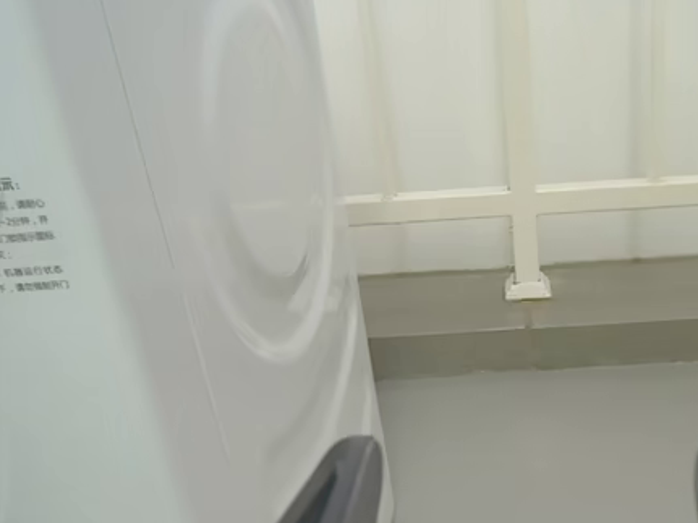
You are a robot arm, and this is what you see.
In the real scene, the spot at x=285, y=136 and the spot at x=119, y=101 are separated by 24.2cm, point to point.
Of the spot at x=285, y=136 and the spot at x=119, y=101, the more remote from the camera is the spot at x=285, y=136.
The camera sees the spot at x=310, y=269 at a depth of 62.3cm.
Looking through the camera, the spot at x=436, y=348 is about 119.2cm away.
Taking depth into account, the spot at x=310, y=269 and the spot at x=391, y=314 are 65.7cm apart.
